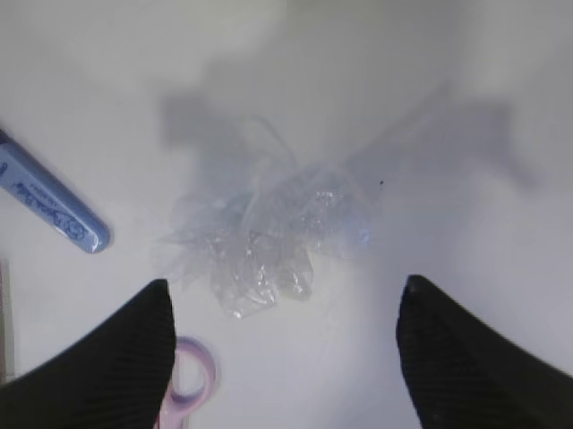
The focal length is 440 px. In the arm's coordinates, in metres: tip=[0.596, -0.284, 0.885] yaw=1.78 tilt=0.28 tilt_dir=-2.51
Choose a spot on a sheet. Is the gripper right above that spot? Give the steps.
Sheet: pixel (269, 236)
Spot straight below the gripper: (302, 219)
Offset right in the image ≈ -0.015 m
Offset up in the image ≈ -0.008 m
Image right, in the arm's axes = (cos(yaw), sin(yaw)) = (cos(1.78), sin(1.78)) = (-0.208, 0.978)
Image up, in the arm's axes = (-sin(yaw), cos(yaw)) = (-0.978, -0.208)
Move = offset right × image right + offset up × image up = -0.015 × (-0.208, 0.978) + (-0.008) × (-0.978, -0.208) = (0.011, -0.013) m
New position = tip + move = (0.596, -0.284) + (0.011, -0.013) = (0.607, -0.297) m
Distance to move = √(0.011² + (-0.013)²) = 0.017 m
Lined up (within 0.02 m)? 0.017 < 0.02, so yes
